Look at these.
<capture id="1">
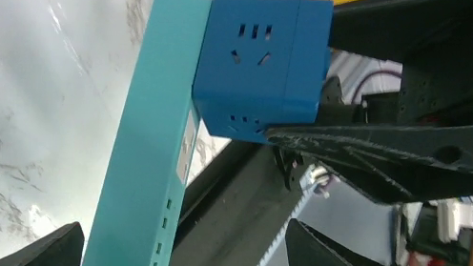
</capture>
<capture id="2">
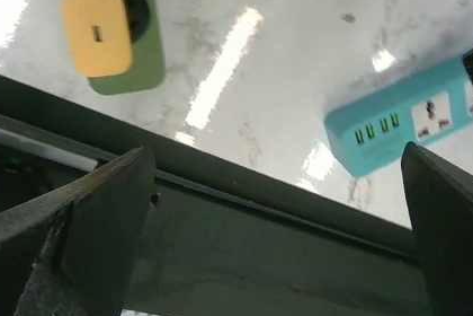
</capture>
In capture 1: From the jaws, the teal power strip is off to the left as seen in the photo.
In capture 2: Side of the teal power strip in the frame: right.
